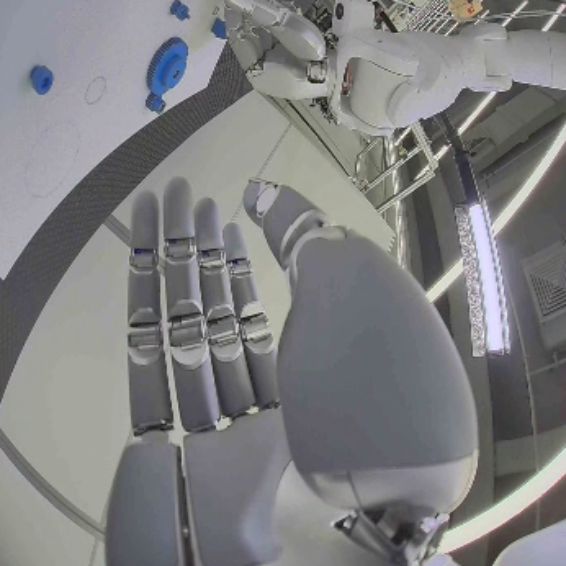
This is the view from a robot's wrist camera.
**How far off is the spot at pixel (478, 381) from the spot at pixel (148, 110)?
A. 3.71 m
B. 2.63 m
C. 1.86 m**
B

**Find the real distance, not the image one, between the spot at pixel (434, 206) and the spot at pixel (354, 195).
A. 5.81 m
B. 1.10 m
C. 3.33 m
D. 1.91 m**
D

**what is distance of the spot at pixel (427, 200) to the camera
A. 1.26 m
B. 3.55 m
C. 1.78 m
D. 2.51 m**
D

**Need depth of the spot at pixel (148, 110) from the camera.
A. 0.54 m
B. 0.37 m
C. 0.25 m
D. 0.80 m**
C

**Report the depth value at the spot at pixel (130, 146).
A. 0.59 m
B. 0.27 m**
B

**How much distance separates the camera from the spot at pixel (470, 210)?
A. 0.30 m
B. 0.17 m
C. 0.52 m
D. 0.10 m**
C

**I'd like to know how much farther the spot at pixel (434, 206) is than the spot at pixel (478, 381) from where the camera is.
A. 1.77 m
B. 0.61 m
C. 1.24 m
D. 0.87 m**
D

